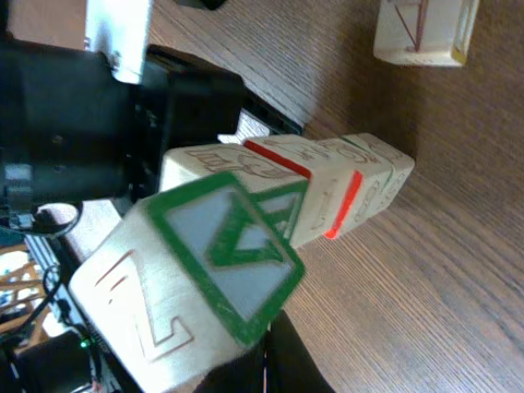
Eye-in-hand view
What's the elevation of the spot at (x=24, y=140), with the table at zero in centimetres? Roughly 14.3 cm.
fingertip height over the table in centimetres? Roughly 11.5 cm.
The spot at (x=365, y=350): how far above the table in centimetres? Roughly 0.0 cm.
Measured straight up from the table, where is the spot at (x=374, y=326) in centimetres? Roughly 0.0 cm.
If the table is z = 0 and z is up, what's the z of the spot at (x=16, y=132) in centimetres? Roughly 14.5 cm.
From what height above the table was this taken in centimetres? Roughly 18.1 cm.
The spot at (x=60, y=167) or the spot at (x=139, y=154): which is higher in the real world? The spot at (x=60, y=167).
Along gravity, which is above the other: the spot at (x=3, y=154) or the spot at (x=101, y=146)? The spot at (x=3, y=154).
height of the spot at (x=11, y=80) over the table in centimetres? Roughly 14.3 cm.
